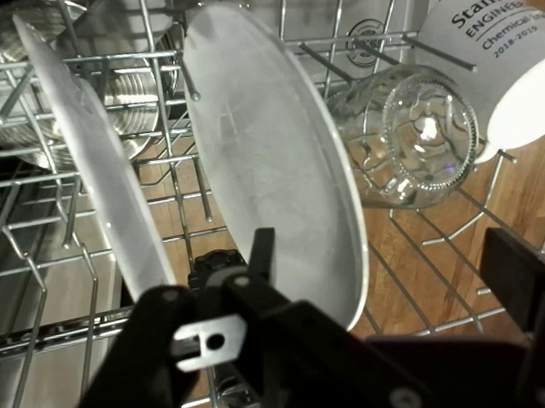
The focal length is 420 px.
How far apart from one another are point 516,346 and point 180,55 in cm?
24.6

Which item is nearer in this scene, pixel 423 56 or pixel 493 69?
pixel 493 69

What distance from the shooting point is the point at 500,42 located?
0.253 m

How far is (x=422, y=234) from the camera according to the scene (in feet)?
4.191

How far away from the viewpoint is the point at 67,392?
491 mm

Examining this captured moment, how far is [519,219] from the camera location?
1.379m

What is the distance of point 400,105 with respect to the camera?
0.651 ft

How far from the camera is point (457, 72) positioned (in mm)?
269

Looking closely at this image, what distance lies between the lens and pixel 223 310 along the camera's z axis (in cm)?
11.2

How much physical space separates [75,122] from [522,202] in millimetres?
1490

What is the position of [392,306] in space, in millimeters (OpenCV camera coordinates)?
(427, 366, 1450)

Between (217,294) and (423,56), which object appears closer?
(217,294)

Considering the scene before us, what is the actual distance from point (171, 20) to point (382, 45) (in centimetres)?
15.6

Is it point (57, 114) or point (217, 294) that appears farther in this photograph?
point (57, 114)

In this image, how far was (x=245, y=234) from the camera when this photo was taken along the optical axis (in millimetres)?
240

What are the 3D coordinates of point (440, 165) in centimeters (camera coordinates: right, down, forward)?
(8.5, -1.9, 20.4)

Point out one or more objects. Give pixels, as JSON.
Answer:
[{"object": "glass", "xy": [415, 141]}]

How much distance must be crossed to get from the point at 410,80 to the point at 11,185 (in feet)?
0.911
